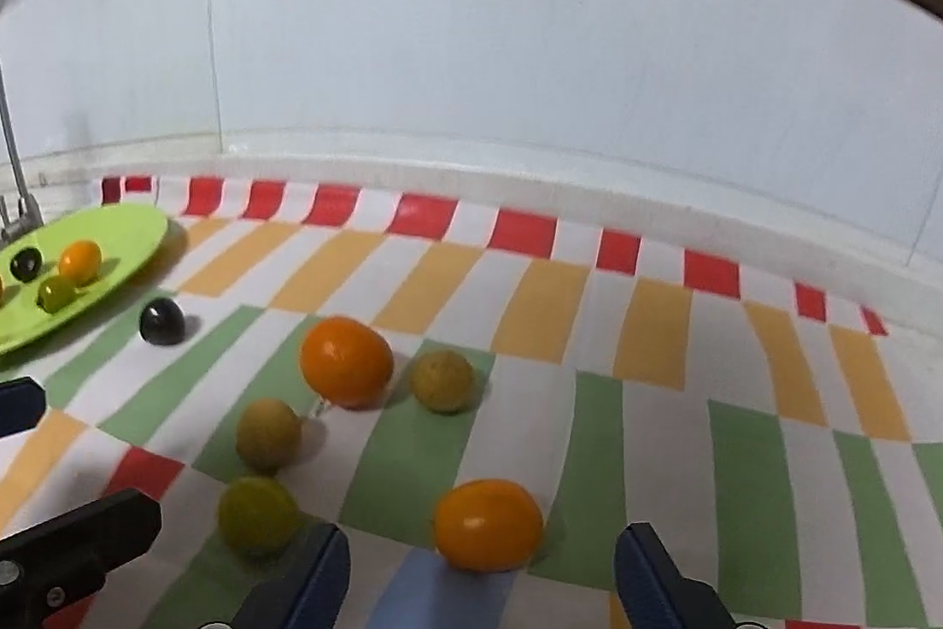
Operator: Not the length, the width: how wide is the orange fruit at 490,526?
Options: 4.9 centimetres | 9.8 centimetres | 7.0 centimetres | 3.5 centimetres
Robot: 3.5 centimetres
Operator: Hey, which is nearer the camera, the orange fruit at 490,526 or the dark fruit at 163,321?
Options: the dark fruit | the orange fruit
Robot: the orange fruit
Operator: Depth to the lime-green plate, please.
Options: 73.9 centimetres | 34.0 centimetres | 15.7 centimetres | 7.2 centimetres
Robot: 34.0 centimetres
